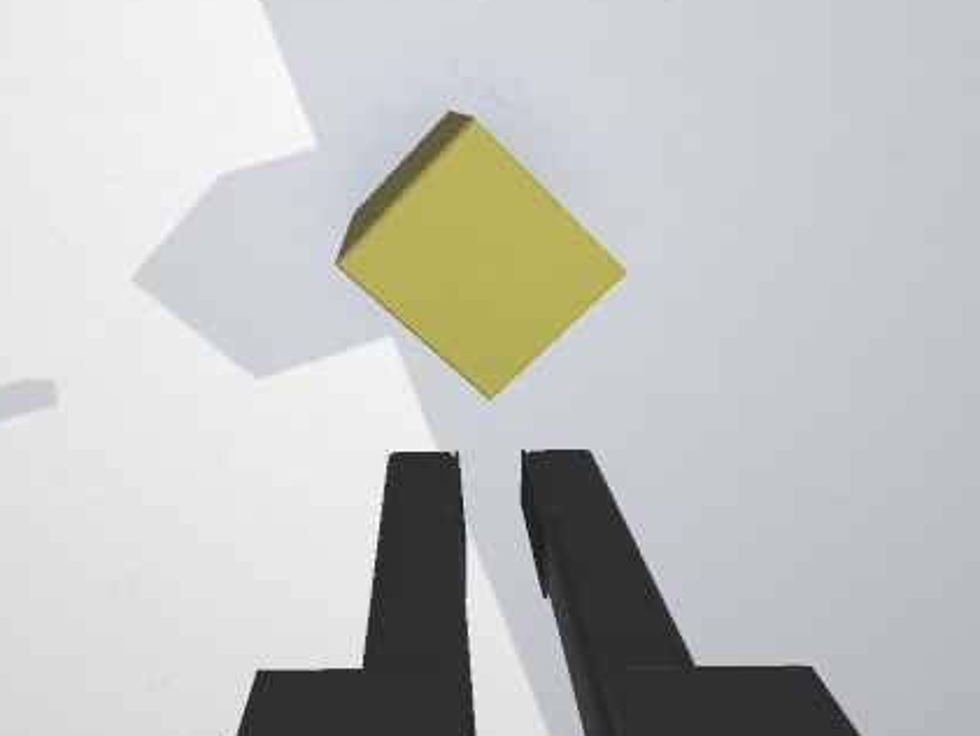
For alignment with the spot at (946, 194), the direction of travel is right.
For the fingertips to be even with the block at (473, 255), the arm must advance 0.07 metres.
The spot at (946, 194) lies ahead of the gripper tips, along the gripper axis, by 0.17 metres.
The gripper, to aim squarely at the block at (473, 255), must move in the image up.
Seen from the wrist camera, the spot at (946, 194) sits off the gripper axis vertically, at 0.03 metres up.
